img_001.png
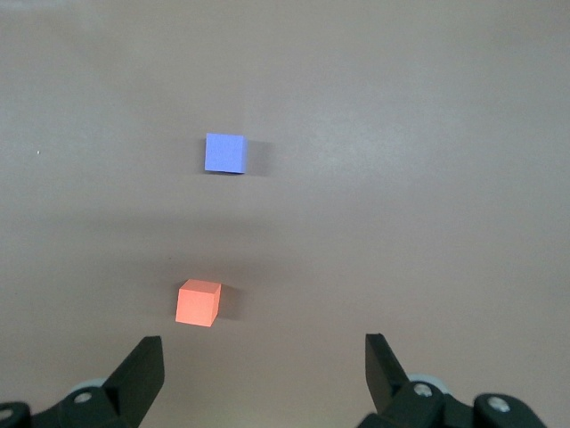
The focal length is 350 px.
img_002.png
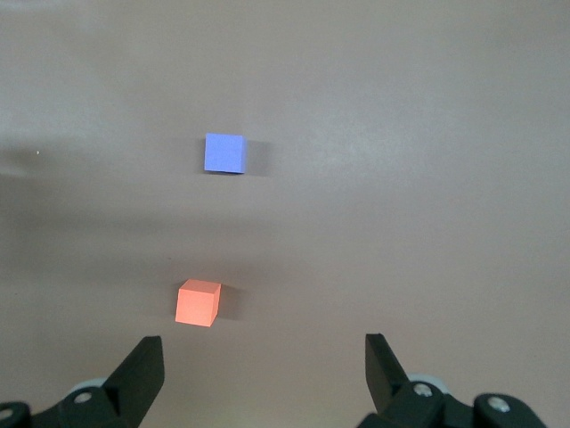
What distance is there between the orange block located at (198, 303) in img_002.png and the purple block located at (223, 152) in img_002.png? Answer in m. Close to 0.262 m.
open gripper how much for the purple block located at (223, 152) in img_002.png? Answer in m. Roughly 0.065 m.
